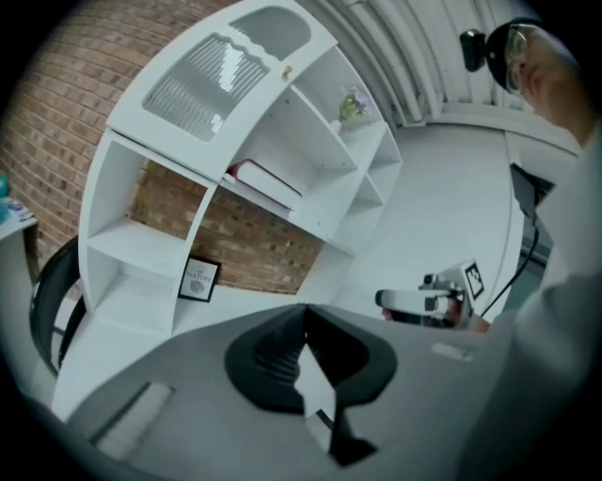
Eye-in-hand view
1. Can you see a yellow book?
no
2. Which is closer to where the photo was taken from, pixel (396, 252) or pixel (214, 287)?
pixel (214, 287)
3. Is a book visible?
yes
